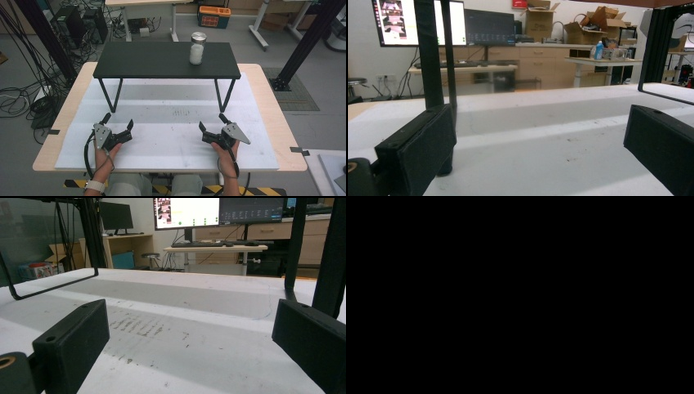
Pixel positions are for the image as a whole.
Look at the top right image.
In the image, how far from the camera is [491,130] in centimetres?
37.9

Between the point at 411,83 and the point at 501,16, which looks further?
the point at 411,83

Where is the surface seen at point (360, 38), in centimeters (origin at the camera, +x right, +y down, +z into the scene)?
(-209.1, -78.1, 228.3)

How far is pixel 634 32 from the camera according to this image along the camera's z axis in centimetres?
302.5

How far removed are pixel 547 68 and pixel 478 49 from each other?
996 millimetres

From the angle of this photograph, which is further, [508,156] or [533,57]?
[533,57]

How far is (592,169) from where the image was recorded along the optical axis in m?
0.26

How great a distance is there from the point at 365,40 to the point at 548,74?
8.159 ft

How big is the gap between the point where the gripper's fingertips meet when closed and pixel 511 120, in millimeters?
323

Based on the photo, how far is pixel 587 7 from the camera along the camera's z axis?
2.98m

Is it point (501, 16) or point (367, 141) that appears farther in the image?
point (501, 16)

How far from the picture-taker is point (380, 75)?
245.5 centimetres

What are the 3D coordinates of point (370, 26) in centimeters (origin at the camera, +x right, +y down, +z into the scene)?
(-194.3, -92.4, 226.8)

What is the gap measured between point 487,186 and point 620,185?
17.3 cm

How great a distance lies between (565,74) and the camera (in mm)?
2697

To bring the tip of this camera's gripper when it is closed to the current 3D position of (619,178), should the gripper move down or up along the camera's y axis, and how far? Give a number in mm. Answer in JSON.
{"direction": "down", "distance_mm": 103}

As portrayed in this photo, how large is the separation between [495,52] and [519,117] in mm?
1839

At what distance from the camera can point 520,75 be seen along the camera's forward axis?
7.975ft

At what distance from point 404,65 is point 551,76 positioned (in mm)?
2114

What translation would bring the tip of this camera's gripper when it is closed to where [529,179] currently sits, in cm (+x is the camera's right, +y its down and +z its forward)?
(0.2, 10.4, 12.9)

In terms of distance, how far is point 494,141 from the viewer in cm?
33.7

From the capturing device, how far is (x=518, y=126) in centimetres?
40.2

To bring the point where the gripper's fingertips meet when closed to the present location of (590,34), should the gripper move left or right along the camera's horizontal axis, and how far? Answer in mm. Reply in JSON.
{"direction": "right", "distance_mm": 1051}

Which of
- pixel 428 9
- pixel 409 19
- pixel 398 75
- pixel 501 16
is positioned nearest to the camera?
pixel 428 9

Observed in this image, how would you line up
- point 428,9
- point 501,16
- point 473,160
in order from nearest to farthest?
point 428,9 < point 473,160 < point 501,16

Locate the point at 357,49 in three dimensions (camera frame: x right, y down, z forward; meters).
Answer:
(-2.153, -0.642, 2.315)

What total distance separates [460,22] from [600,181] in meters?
1.39
